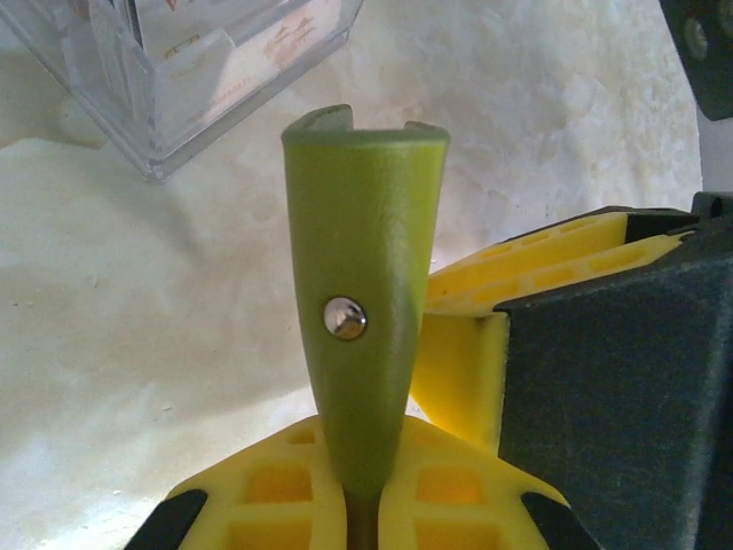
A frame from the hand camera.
the holder located at 364,229 z distance from camera (centimeters): 5.0
depth of the point at 599,320 (centimeters): 7.4
real distance the point at 236,346 to the holder located at 364,229 (centimeters): 11.8
